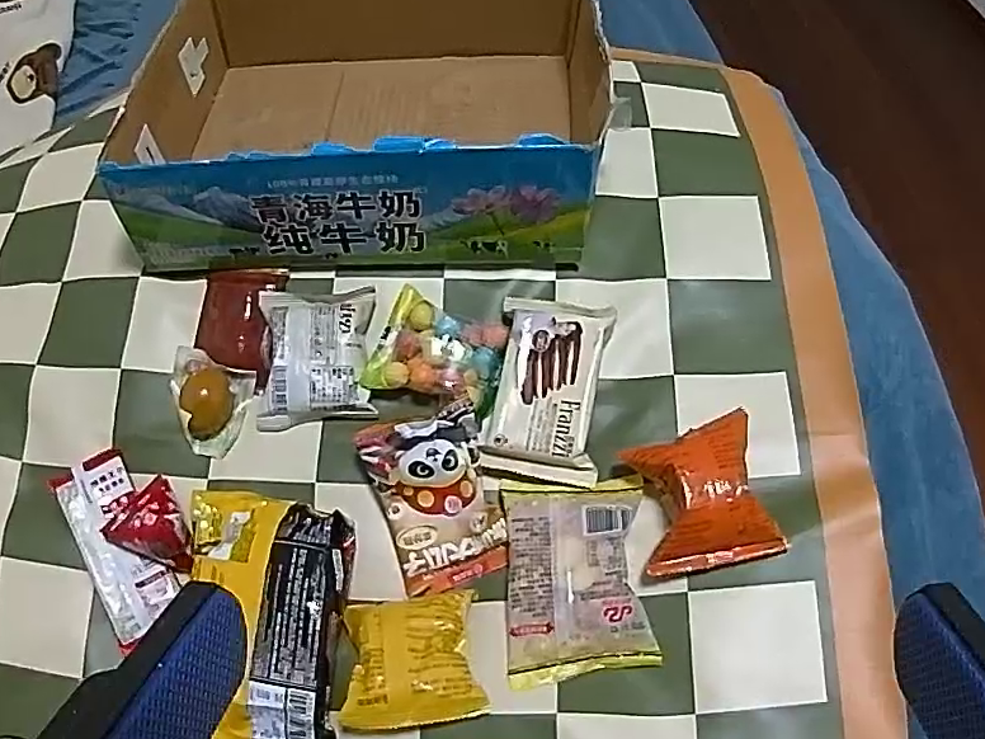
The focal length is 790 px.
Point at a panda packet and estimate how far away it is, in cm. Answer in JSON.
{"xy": [444, 518], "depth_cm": 50.4}
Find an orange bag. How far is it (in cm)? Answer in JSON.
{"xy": [719, 518], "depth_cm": 47.4}
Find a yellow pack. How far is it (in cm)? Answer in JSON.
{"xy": [409, 678], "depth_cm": 42.8}
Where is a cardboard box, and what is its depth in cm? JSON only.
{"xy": [373, 111], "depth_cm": 63.5}
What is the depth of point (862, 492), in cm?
49.9
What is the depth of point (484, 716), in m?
0.444
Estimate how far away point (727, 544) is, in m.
0.477
